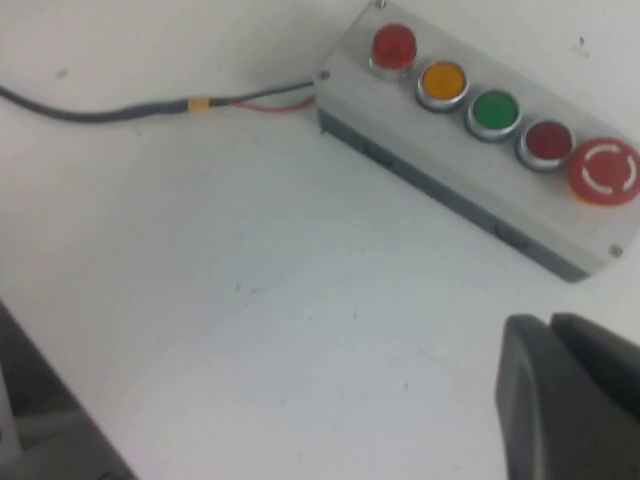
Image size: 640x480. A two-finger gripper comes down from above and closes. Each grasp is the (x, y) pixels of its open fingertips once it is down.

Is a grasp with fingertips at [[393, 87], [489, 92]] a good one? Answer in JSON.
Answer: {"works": false, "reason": "blocked"}

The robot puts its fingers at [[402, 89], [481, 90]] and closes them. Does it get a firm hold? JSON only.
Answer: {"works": false, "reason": "blocked"}

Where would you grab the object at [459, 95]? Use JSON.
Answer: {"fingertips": [[433, 125], [449, 55]]}

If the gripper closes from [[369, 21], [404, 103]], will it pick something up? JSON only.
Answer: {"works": true}

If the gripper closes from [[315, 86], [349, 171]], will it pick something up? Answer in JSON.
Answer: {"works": false, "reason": "misses"}

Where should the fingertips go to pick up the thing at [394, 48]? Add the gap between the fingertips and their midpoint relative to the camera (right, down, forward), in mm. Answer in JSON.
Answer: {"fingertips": [[353, 58], [433, 60]], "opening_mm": 47, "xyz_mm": [48, -112, 361]}

